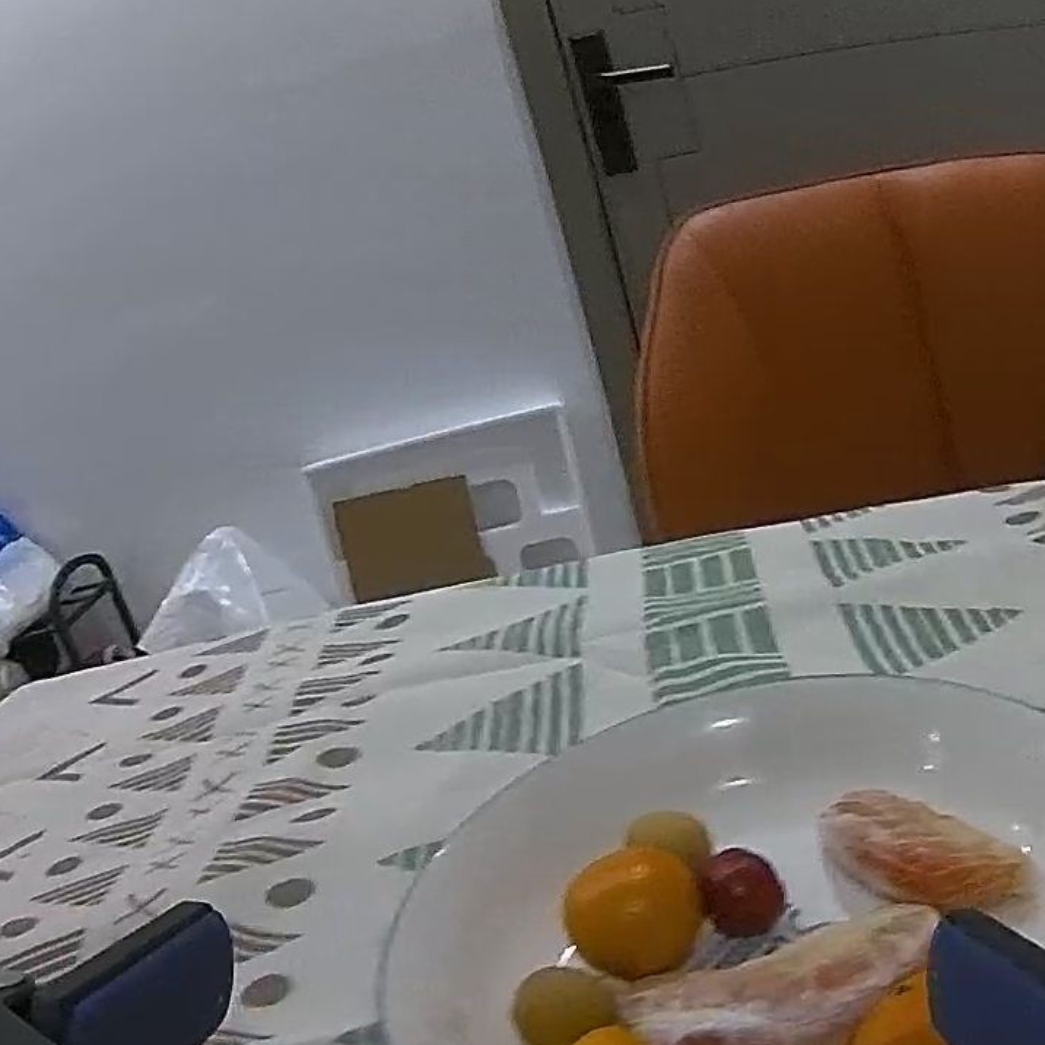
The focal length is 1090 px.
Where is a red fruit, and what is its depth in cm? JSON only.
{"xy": [742, 891], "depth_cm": 28.9}
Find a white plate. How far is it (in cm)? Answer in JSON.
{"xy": [765, 759], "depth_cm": 33.7}
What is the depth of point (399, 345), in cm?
172.0
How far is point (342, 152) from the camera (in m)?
1.580
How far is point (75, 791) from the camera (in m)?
0.496
